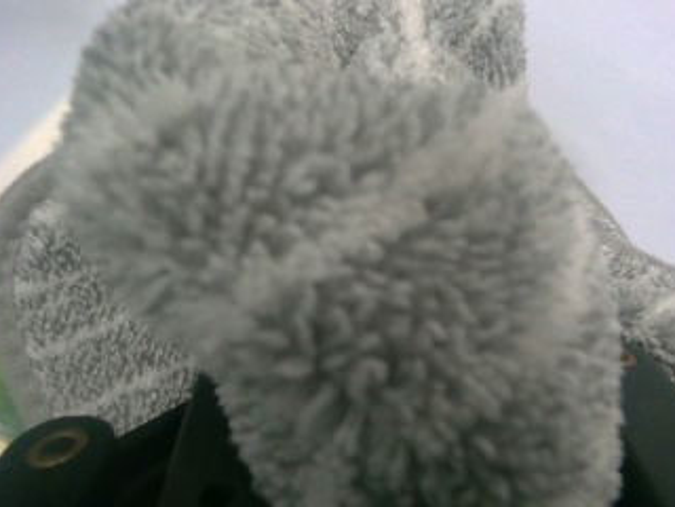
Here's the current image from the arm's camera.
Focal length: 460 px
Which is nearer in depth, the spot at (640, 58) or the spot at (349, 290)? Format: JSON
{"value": "spot at (349, 290)"}
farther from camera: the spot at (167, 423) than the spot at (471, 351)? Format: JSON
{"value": true}
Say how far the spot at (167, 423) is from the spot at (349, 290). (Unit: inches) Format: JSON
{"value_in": 1.6}
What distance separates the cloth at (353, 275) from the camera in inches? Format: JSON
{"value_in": 1.9}
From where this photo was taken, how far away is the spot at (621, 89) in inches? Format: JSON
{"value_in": 6.2}
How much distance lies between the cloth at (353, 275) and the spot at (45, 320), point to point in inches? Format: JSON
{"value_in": 3.2}
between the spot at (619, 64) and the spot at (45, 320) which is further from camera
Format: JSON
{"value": "spot at (619, 64)"}
